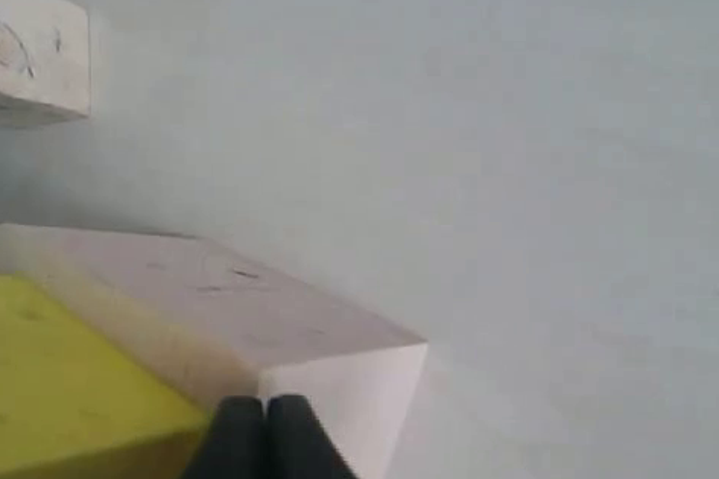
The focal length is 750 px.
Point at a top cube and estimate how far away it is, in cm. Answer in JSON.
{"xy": [6, 44], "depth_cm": 24.0}
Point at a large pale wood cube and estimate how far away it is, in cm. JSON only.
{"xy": [222, 326], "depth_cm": 14.7}
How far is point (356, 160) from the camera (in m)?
0.208
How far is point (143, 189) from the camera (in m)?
0.252
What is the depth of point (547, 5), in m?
0.181
